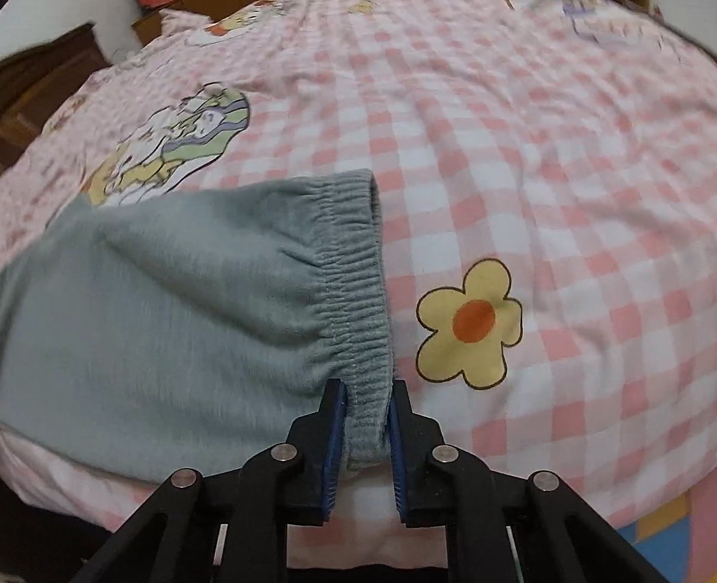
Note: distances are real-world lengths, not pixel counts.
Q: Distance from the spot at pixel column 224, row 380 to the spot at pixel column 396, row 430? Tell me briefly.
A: Somewhere around 3.0 in.
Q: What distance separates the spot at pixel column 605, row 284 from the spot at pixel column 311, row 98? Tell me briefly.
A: About 10.3 in.
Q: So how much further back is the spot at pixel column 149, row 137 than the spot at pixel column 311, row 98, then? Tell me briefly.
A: Just about 1.6 in.
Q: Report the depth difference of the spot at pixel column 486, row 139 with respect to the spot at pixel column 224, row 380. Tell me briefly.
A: That's about 1.5 in.
